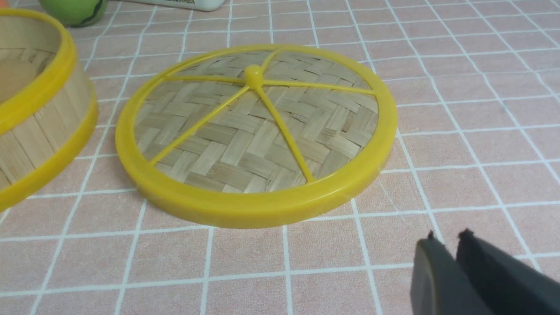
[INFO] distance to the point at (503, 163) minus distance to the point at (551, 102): -0.05 m.
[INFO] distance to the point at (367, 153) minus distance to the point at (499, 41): -0.15 m.
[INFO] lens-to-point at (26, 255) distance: 0.27 m.
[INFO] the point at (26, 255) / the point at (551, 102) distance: 0.42 m.
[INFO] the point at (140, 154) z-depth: 0.31 m.
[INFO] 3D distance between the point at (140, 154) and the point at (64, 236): 0.07 m.
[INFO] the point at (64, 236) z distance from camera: 0.28 m.
